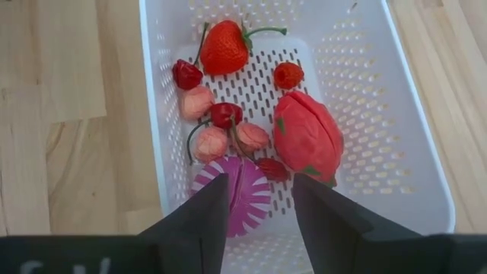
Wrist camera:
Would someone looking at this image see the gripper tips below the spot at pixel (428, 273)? No.
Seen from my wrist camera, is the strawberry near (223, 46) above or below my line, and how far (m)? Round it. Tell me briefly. A correction of 0.06m up.
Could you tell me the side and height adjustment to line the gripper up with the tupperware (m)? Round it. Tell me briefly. You'd go 0.08m right and 0.01m up.
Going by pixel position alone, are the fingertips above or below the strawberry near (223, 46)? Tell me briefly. The fingertips appear below the strawberry near (223, 46) in the photo.
